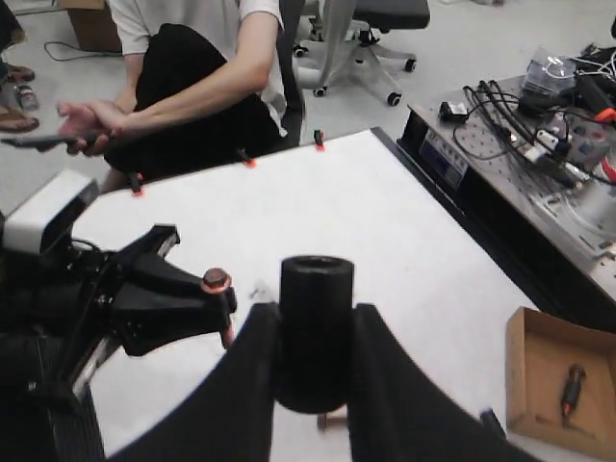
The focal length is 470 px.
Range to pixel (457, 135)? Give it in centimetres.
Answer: 87.4
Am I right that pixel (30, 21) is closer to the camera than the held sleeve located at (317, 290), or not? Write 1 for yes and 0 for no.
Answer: 0
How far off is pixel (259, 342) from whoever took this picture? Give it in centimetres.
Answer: 9.2
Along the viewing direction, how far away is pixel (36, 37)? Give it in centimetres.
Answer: 222.3
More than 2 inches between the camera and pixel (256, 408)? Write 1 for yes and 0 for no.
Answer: 1
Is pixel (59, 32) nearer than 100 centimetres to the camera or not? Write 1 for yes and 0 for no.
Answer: 0
